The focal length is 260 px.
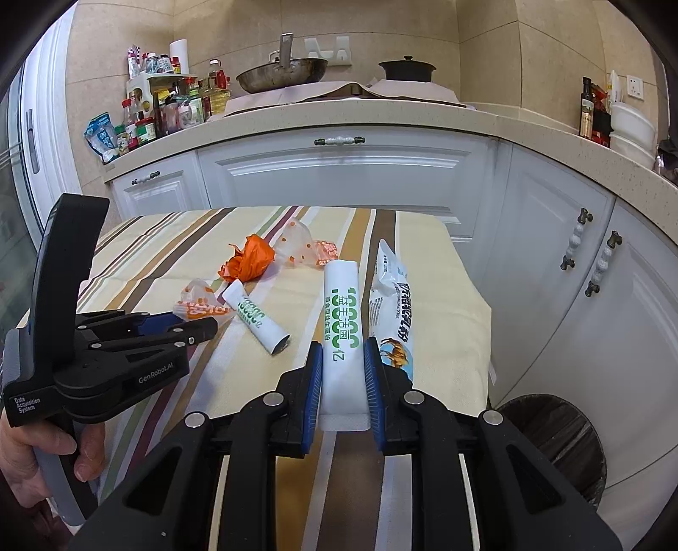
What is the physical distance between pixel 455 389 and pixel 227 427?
0.143m

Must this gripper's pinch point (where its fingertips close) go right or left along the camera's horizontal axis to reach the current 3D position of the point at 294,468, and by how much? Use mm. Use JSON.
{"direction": "left", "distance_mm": 29}

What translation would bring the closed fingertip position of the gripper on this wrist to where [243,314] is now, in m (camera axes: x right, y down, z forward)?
(-0.084, -0.012, 0.077)

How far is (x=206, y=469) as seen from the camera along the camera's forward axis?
5.2cm

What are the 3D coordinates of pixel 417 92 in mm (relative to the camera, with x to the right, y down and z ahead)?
(206, -533, 552)

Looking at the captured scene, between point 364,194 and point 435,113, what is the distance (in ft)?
0.913

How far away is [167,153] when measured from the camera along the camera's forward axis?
1.742 ft

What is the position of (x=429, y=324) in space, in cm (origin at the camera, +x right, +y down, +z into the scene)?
(7.0, 3.2, 20.2)

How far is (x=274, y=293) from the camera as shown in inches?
9.48

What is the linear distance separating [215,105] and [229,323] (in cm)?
92.6

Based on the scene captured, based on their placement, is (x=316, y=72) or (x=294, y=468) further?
(x=316, y=72)

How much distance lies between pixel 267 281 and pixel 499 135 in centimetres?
63.1

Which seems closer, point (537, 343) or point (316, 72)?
point (537, 343)

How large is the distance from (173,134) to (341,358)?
73.5cm

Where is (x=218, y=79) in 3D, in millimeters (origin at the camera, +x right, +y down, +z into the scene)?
(-456, -761, 649)

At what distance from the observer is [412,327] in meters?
0.200

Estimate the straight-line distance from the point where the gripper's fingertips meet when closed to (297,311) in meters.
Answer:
0.101

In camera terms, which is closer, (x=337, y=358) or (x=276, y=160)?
(x=337, y=358)

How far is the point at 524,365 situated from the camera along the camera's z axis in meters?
0.481

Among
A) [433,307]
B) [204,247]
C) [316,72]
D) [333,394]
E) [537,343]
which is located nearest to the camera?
[333,394]

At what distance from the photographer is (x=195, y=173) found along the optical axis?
58.5cm

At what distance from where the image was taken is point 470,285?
0.239m

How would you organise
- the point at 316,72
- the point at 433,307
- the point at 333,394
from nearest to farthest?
1. the point at 333,394
2. the point at 433,307
3. the point at 316,72

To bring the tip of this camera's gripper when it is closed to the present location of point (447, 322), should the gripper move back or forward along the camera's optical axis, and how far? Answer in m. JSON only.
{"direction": "forward", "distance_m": 0.072}

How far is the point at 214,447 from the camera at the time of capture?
0.061m

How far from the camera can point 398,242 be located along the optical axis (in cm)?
30.6

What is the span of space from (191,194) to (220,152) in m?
0.157
